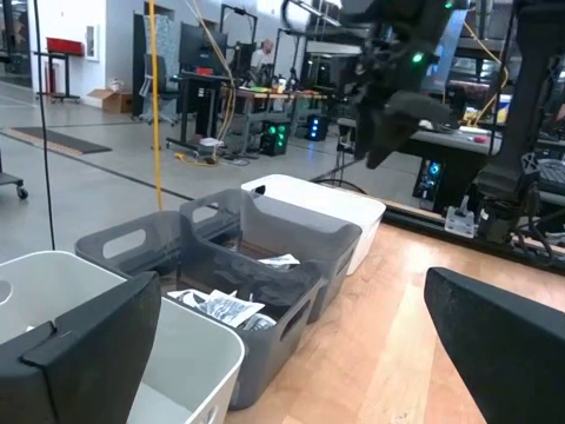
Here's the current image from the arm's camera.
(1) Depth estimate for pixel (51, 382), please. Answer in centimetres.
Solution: 5.7 centimetres
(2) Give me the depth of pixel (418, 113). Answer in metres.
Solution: 0.393 metres
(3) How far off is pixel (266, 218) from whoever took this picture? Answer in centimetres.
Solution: 52.3 centimetres
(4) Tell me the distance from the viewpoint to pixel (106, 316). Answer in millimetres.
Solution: 75 millimetres
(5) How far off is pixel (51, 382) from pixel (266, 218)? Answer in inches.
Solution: 18.4 inches
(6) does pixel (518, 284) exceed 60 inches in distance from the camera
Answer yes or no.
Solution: No
